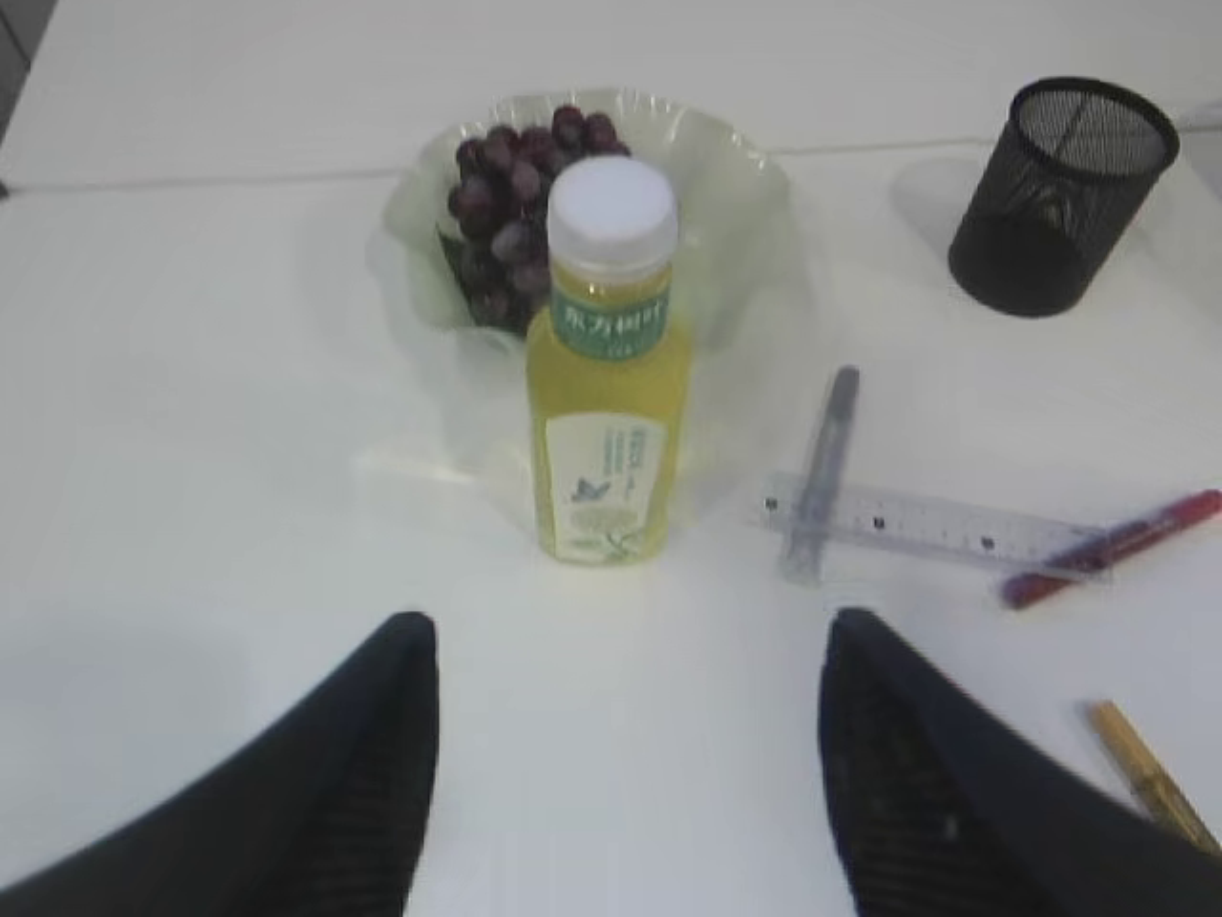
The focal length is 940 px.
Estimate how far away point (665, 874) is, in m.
0.37
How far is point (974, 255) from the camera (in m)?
0.53
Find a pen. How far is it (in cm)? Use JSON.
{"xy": [1131, 539], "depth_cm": 44.4}
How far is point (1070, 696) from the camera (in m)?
0.41
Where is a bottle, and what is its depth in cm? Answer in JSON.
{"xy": [608, 362], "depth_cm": 32.5}
